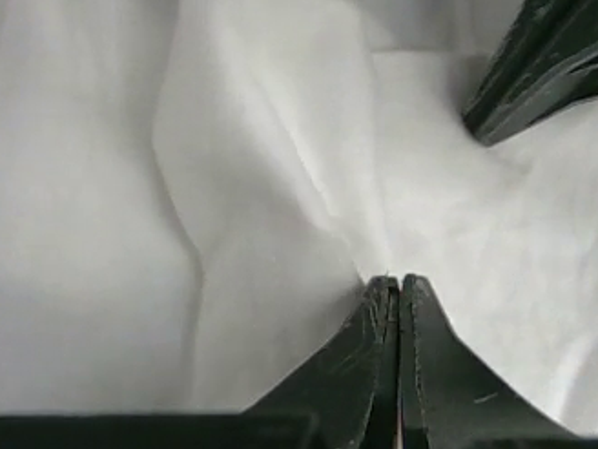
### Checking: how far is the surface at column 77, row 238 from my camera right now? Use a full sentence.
Relative to the camera, the surface at column 77, row 238 sits at a depth of 13.2 centimetres.

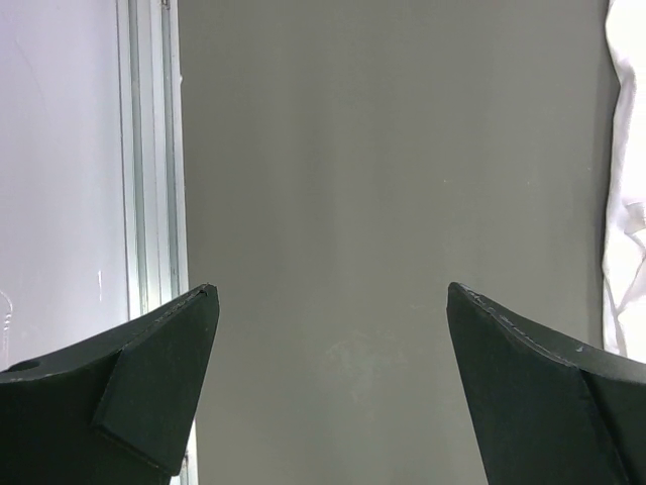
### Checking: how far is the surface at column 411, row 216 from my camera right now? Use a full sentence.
Relative to the camera, the surface at column 411, row 216 sits at a depth of 36.5 centimetres.

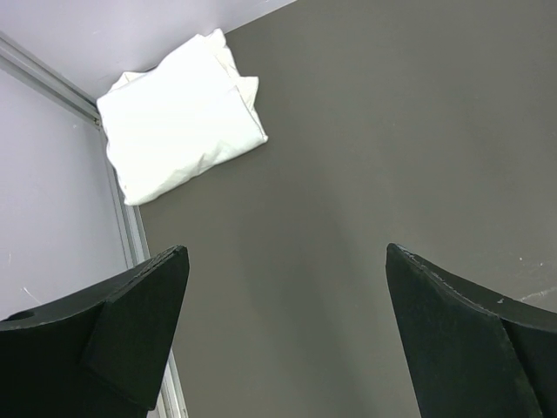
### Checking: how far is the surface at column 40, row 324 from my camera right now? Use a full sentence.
Relative to the camera, the surface at column 40, row 324 sits at a depth of 6.5 centimetres.

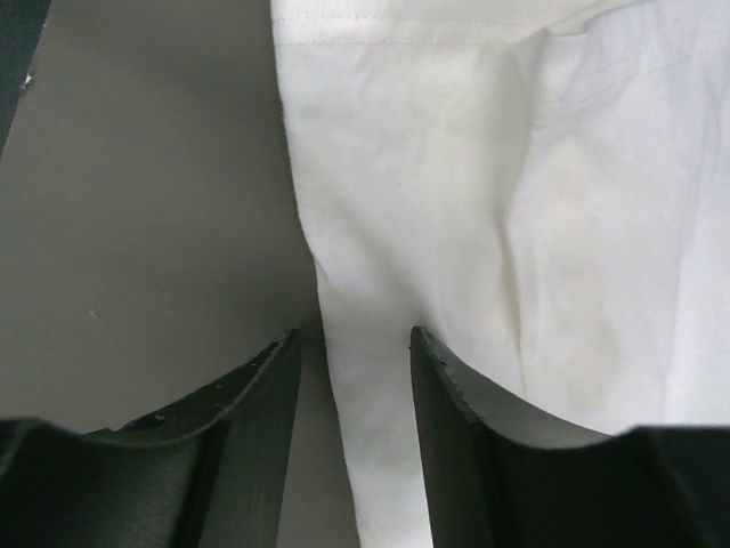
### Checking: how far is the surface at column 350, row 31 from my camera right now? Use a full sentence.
Relative to the camera, the surface at column 350, row 31 sits at a depth of 12.2 centimetres.

